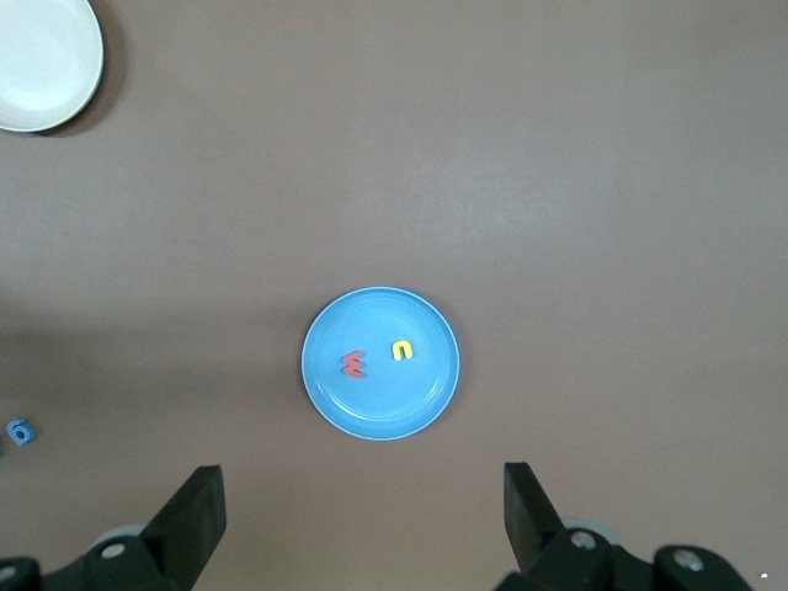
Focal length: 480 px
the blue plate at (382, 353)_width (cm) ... 19.7
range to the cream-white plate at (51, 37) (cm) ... 57.3
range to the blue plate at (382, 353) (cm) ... 61.4
